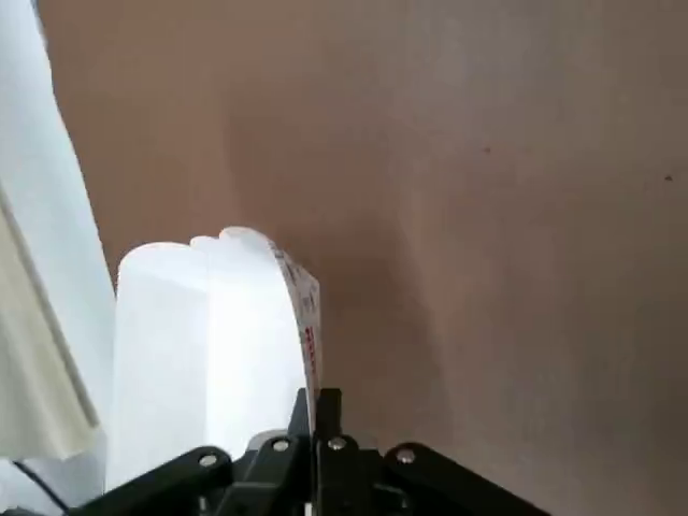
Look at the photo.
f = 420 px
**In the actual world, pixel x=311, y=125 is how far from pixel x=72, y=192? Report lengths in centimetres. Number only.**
23.3

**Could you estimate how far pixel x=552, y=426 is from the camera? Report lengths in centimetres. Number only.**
22.7

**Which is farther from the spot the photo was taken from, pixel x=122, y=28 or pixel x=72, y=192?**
pixel x=72, y=192

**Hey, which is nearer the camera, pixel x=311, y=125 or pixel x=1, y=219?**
pixel x=311, y=125

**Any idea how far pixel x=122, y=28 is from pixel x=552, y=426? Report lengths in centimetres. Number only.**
36.9

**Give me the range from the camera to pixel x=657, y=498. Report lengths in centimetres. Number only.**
21.4

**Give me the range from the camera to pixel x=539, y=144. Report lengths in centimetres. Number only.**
20.1

